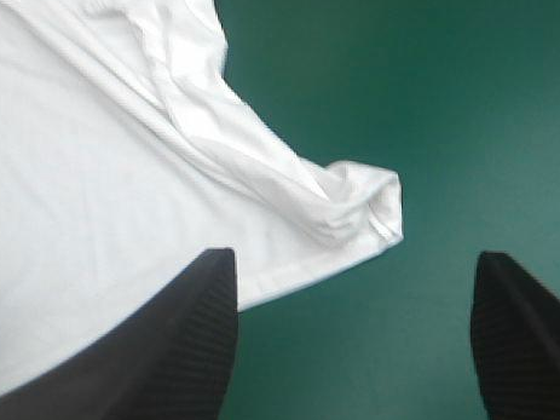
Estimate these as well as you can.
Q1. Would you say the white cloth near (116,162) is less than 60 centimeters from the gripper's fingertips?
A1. Yes.

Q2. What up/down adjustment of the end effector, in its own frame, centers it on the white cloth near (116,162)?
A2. Down by 13.3 centimeters.

